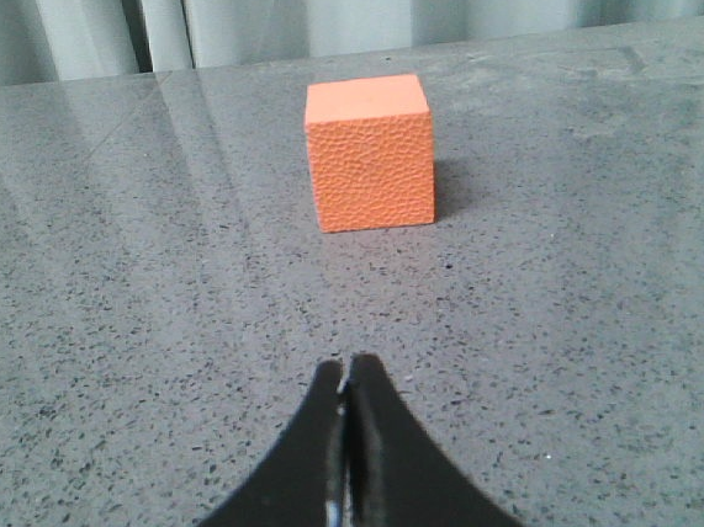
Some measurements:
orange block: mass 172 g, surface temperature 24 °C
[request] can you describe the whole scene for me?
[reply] an orange cube sits on a grey speckled surface that fills most of the view. dark, blurry gripper fingers poke in from the bottom edge, and there's a pale, ridged backdrop along the top.
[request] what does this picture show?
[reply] it shows an orange block on a speckled grey surface, seen from just behind a dark gripper.
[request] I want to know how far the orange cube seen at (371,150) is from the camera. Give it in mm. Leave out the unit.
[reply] 291
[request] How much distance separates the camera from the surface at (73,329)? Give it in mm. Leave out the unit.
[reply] 272
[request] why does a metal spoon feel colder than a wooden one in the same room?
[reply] metal conducts heat away from your hand faster than wood does.
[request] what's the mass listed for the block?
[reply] the block's mass is listed as 172 g.
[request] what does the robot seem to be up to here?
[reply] it looks like it's approaching the orange block, probably to pick it up.
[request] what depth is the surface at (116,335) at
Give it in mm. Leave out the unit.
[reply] 265
